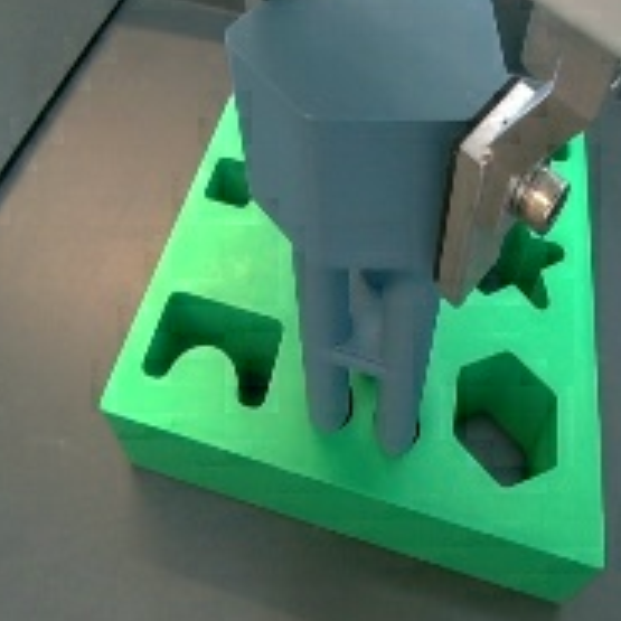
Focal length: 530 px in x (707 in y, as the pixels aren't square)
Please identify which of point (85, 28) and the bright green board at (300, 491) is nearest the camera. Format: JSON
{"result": "bright green board at (300, 491)"}
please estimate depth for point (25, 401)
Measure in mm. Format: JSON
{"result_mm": 309}
